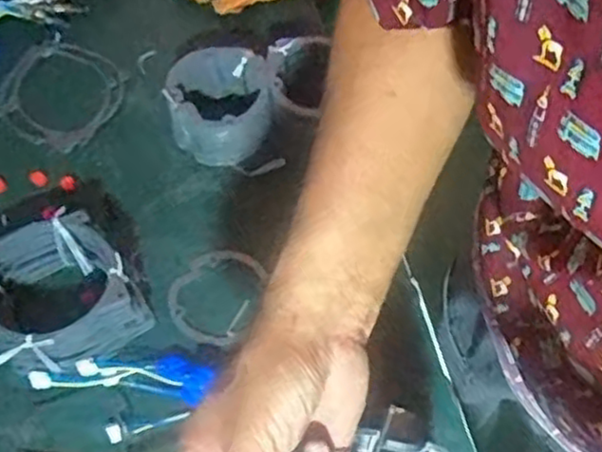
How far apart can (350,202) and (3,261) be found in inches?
16.40

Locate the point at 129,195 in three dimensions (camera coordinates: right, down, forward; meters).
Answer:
(-0.175, -0.031, 0.758)

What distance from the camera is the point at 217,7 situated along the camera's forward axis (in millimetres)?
845

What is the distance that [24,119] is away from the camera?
0.80m

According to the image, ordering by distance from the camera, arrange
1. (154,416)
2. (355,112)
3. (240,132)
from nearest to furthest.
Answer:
(355,112), (154,416), (240,132)

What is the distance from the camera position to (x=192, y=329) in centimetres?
69.5

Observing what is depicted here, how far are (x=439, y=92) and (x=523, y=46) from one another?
0.460 feet

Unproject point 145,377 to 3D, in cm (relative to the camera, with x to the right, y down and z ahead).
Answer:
(-14.0, 14.1, 65.7)

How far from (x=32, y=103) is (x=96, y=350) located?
307 millimetres

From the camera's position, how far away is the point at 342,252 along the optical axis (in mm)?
370

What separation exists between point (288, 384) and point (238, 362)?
2.9cm

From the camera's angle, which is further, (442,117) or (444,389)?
(444,389)

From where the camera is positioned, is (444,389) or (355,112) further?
(444,389)

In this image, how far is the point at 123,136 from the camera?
0.79 metres

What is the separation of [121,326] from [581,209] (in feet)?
1.61

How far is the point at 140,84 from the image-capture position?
2.653 feet

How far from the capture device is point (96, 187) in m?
0.76

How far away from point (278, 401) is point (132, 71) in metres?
0.57

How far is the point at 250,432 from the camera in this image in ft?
1.10

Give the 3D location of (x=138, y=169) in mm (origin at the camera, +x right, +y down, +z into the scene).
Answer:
(-169, -59, 771)

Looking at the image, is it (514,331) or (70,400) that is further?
(70,400)

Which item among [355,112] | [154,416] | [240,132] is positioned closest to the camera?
[355,112]

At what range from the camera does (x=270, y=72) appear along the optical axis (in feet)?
2.44
